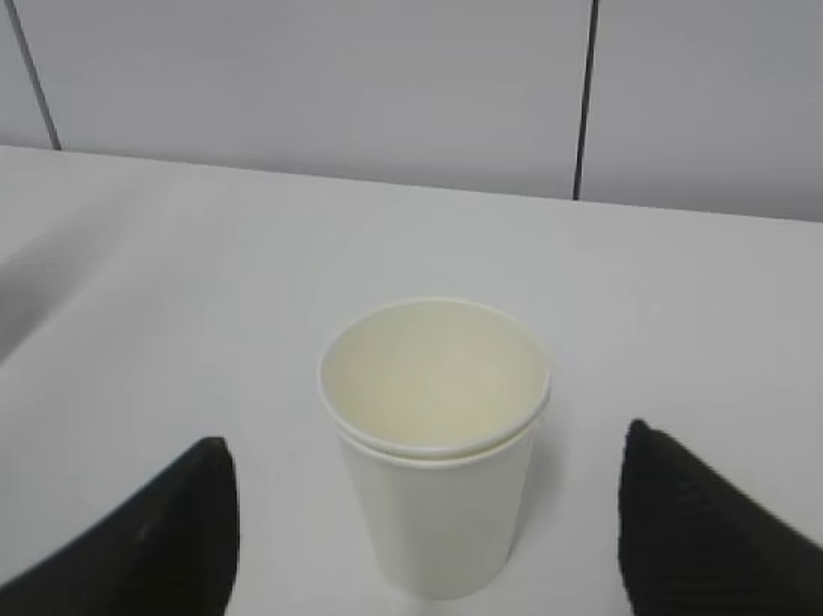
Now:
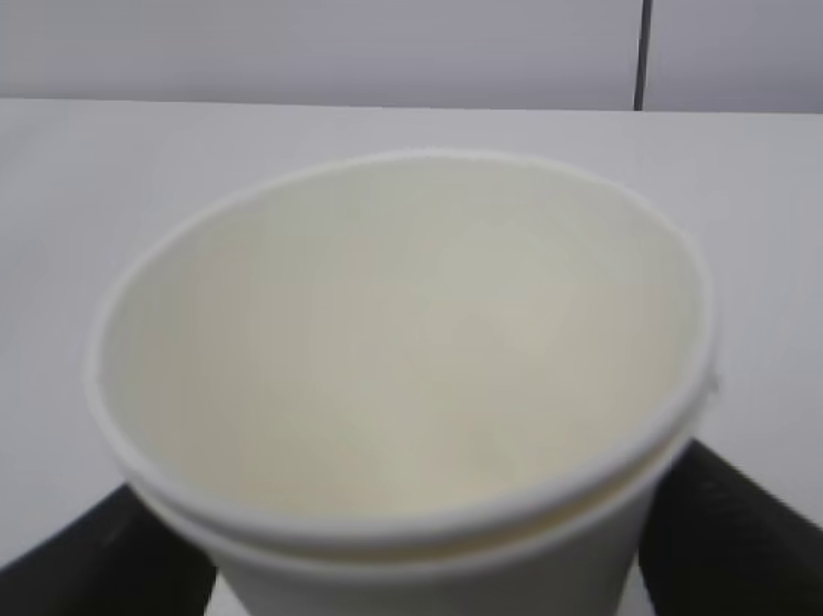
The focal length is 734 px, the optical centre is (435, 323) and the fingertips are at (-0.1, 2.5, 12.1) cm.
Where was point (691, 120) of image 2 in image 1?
[605, 209]
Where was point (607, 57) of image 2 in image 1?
[552, 159]
